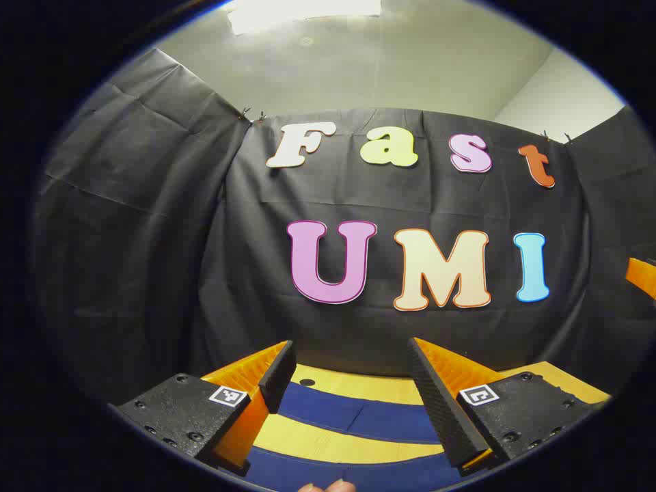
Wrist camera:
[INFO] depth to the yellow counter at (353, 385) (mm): 619
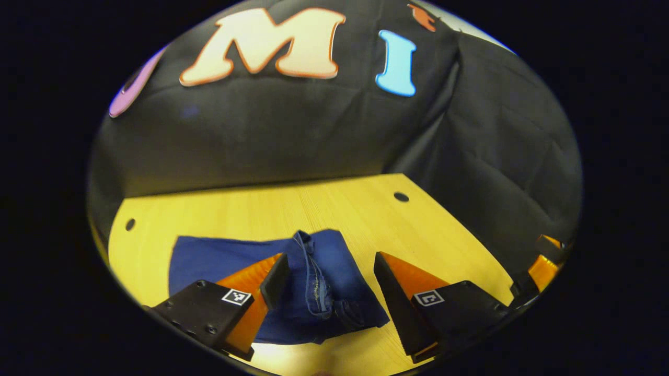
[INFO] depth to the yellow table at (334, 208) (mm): 407
